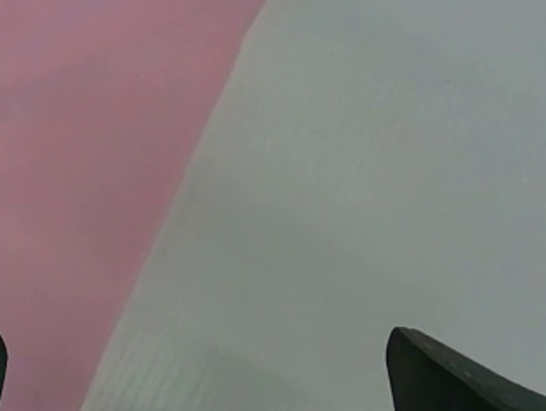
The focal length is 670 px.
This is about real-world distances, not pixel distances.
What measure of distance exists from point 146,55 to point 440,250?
5.38 inches

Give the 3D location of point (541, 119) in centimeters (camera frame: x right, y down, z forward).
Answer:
(11.2, -3.5, 30.0)

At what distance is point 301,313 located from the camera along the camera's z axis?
0.242 m

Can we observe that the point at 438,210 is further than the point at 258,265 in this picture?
Yes

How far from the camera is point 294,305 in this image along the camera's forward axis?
24.2cm

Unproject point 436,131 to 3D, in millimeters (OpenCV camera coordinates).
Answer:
(66, -29, 285)

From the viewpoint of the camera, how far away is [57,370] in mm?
213

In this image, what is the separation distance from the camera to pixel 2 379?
14.3cm

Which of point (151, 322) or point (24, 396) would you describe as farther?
point (151, 322)

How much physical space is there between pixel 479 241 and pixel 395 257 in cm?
3.6

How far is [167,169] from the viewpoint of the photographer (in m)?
0.251

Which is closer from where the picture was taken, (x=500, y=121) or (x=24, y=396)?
(x=24, y=396)

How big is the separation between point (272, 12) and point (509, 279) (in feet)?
0.472

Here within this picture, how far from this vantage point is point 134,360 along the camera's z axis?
222 mm

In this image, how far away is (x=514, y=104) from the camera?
0.984 ft

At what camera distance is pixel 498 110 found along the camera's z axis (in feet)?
0.972

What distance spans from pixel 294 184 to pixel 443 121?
72mm

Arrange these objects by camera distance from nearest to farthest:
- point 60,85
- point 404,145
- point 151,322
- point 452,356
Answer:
point 452,356 → point 151,322 → point 60,85 → point 404,145

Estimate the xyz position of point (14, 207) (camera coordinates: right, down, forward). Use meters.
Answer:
(-0.092, 0.000, 0.230)

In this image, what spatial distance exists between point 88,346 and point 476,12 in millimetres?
222

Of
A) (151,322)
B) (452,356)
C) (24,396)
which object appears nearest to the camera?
(452,356)

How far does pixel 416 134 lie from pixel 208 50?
0.090 m

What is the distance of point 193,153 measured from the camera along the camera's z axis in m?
0.256
